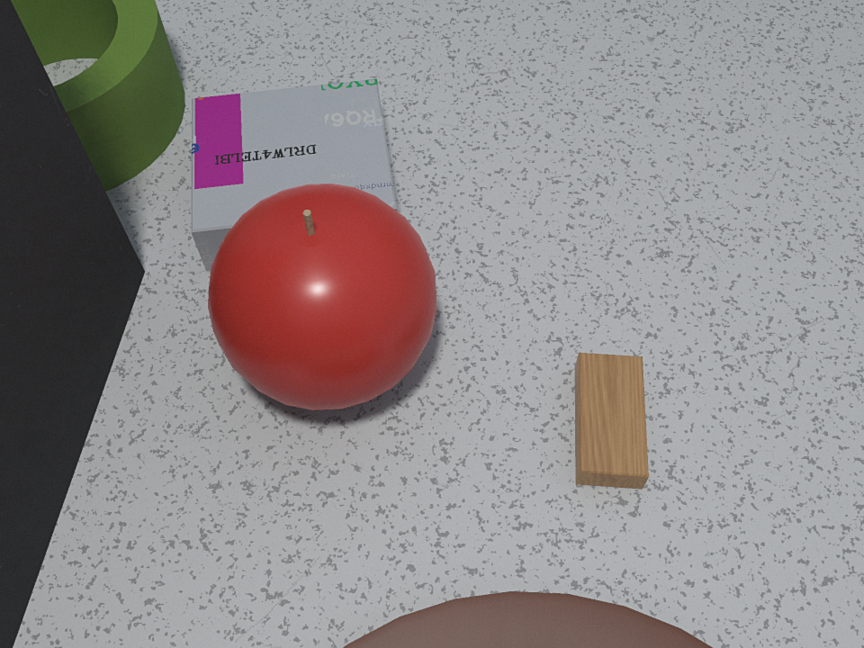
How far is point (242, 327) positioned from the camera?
284 mm

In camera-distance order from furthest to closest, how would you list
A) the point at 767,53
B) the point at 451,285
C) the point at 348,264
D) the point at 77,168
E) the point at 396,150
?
the point at 767,53 → the point at 396,150 → the point at 451,285 → the point at 77,168 → the point at 348,264

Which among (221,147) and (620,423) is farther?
(221,147)

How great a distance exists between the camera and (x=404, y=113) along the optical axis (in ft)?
1.355

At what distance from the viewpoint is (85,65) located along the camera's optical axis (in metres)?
0.433

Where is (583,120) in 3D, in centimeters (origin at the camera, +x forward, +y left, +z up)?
(41.0, -7.0, 9.5)

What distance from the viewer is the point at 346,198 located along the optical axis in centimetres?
29.6

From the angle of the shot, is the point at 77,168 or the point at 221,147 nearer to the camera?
the point at 77,168

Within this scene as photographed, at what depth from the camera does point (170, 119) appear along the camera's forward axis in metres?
0.399

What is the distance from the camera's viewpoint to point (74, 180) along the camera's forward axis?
300 millimetres

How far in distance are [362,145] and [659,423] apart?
0.534 feet

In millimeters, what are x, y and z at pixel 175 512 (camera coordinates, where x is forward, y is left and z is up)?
(312, 91, -67)

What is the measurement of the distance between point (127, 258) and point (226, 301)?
8.4cm

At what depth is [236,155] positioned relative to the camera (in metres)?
0.363

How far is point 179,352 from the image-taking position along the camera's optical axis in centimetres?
34.6

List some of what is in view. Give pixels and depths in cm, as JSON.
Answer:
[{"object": "box", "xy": [282, 150], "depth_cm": 36.4}]

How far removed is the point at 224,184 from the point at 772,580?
9.87 inches

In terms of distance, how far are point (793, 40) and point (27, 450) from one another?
0.389 m
